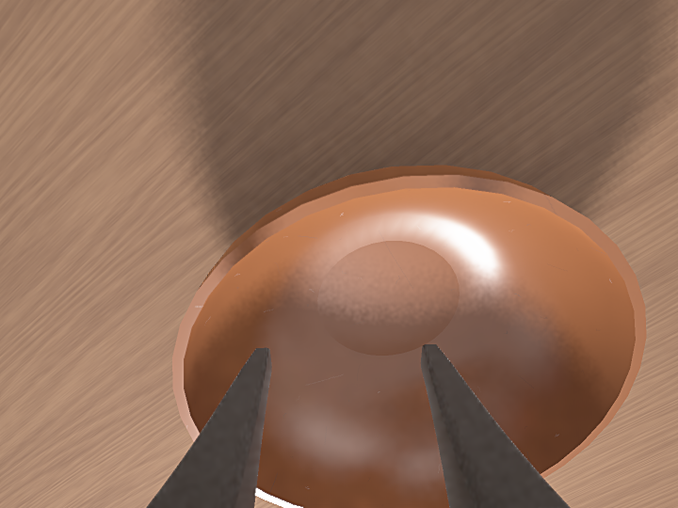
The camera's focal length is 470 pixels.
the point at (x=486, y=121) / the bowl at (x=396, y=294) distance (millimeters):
68
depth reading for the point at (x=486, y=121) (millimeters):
148
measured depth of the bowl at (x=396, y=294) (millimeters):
176
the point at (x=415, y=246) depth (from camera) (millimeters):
165
